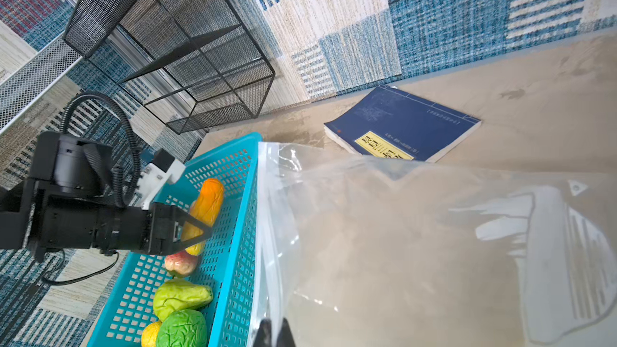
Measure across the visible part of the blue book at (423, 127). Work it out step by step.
Actual size ≈ 19.1 cm
Edge pixels: (342, 114), (468, 135)
Size in pixels = √((468 − 342)² + (135 − 114)²) = 128 px
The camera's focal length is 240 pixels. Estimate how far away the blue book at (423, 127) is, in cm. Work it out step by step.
Distance from the camera = focal length × actual size ÷ size in pixels = 240 × 19.1 ÷ 128 = 35.8 cm
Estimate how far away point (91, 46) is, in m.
0.511
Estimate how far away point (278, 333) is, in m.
0.082
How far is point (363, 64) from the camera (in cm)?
46.7
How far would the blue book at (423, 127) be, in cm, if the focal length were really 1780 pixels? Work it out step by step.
Distance from the camera = focal length × actual size ÷ size in pixels = 1780 × 19.1 ÷ 128 = 265.6 cm
